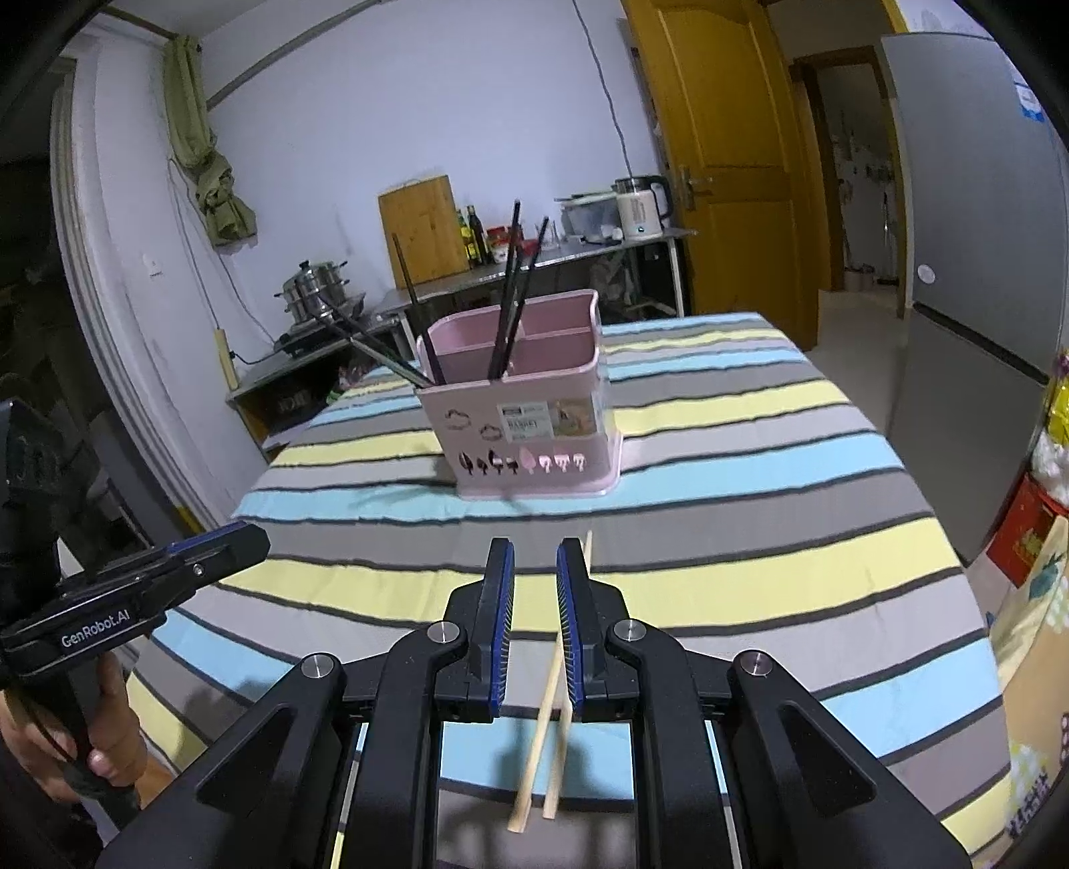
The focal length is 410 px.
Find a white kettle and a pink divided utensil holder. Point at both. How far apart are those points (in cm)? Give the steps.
White kettle: pixel (636, 200), depth ≈ 119.8 cm
Pink divided utensil holder: pixel (536, 432), depth ≈ 30.5 cm
Difference in the image plane ≈ 91.3 cm
Depth difference = 119.8 - 30.5 = 89.3 cm
Total distance = √(difference in the image plane² + depth difference²) = √(91.3² + 89.3²) = 127.7 cm
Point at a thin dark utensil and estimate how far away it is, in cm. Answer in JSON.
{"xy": [428, 348], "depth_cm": 33.2}
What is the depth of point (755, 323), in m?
0.542
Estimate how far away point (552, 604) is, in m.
0.249
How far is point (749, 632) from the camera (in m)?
0.193
